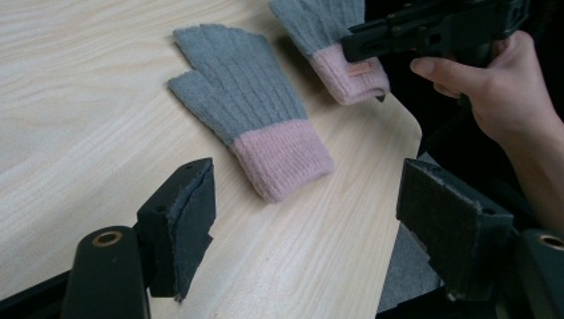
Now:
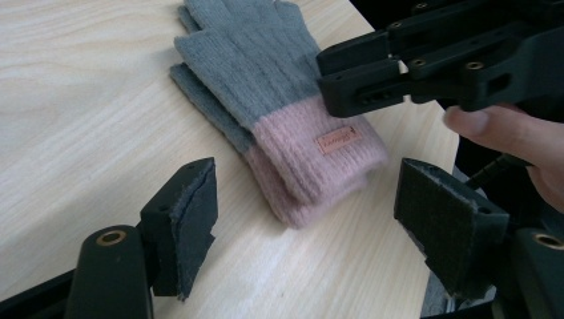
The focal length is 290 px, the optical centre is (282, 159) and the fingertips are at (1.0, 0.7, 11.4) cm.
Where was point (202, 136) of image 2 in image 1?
[198, 137]
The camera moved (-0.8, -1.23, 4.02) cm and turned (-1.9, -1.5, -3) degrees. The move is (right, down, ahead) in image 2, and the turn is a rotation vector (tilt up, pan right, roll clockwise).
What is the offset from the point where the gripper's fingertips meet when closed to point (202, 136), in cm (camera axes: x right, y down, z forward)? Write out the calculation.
Match in image 1: (198, 137)
Lens distortion: small
Corrected for the turn = (198, 137) rotated by (1.9, 1.5, 3) degrees = (207, 123)
Shift in y = 123 − 136 = -13 px
Pixels from centre = 123 − 159 = -36 px
Depth = (focal length × move down − pixels from centre × move ahead) / shift = (290 × (-1.23) − (-36) × 4.02) / (-13) = (-356.7 − (-144.72)) / (-13) = -211.98 / (-13) = 16.3 cm
Right of the camera = (x − centre x) × depth / focal length = (202 − 282) × 16.3 / 290 = -4.5 cm
Down from the camera = (y − centre y) × depth / focal length = (136 − 159) × 16.3 / 290 = -1.3 cm
Offset = (right, down, depth) − fingertips = (-4.5, -1.3, 16.3) − (1.0, 0.7, 11.4) = (-5.5, -2.0, 4.9) cm
Between the fingers? no
